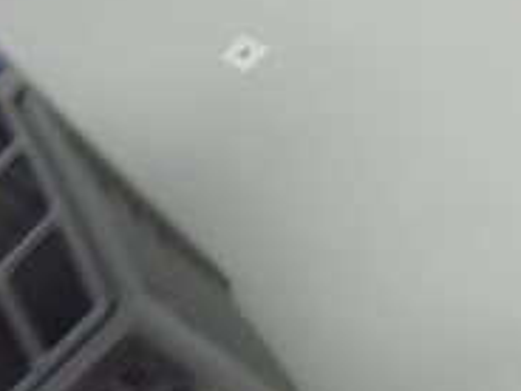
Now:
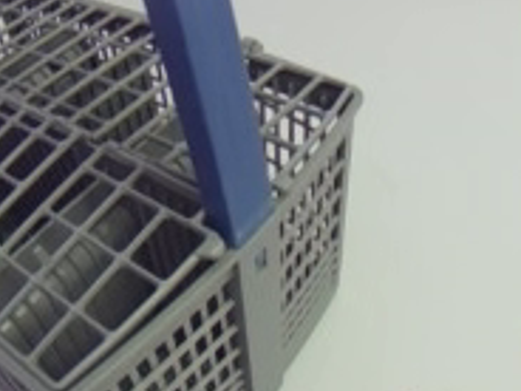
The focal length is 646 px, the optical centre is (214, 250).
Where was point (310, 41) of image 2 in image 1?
[388, 0]
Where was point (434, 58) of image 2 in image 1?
out of view
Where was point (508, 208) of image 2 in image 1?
out of view
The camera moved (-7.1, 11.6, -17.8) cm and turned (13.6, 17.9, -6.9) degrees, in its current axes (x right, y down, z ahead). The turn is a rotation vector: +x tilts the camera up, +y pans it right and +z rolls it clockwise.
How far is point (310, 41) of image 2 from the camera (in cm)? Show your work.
Match in image 1: (388, 0)
Lens distortion: too large to triangulate
Estimated depth ≈ 45.0 cm
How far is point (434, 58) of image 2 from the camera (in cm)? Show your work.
Match in image 1: out of view, so can't triangulate
Estimated depth ≈ 42.5 cm
